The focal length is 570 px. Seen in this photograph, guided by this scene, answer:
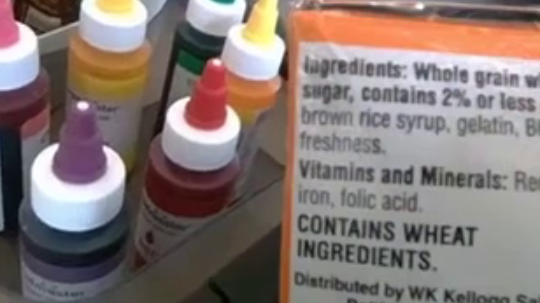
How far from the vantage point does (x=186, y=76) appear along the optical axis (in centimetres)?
29.2

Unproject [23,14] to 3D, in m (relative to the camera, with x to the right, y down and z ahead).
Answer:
(-0.124, -0.070, 0.307)

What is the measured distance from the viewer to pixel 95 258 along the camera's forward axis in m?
0.190

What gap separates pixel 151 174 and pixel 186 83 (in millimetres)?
84

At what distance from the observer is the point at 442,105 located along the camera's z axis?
6.5cm

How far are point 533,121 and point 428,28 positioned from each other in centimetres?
1.6

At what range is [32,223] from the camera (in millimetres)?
187

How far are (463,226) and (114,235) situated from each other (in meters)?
0.145

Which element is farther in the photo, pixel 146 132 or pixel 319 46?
pixel 146 132

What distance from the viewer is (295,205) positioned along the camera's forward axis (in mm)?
71

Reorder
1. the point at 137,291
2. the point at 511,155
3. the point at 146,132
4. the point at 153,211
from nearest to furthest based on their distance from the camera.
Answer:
the point at 511,155
the point at 137,291
the point at 153,211
the point at 146,132

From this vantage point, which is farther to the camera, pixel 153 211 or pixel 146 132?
pixel 146 132

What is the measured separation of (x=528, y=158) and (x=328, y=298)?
0.029 meters

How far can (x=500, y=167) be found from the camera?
2.51 inches

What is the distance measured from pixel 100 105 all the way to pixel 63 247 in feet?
0.312

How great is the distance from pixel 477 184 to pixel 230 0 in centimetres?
23.2

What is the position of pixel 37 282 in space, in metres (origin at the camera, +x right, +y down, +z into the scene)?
(-0.075, 0.043, 0.198)

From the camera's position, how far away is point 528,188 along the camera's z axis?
6.3cm

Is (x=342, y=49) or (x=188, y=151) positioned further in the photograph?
(x=188, y=151)

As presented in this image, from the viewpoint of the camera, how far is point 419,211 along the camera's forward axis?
6.6cm

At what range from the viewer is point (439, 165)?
0.065 meters

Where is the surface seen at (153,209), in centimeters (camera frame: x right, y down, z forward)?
(-4.4, 2.2, 22.9)

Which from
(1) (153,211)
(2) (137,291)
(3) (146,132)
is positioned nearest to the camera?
(2) (137,291)
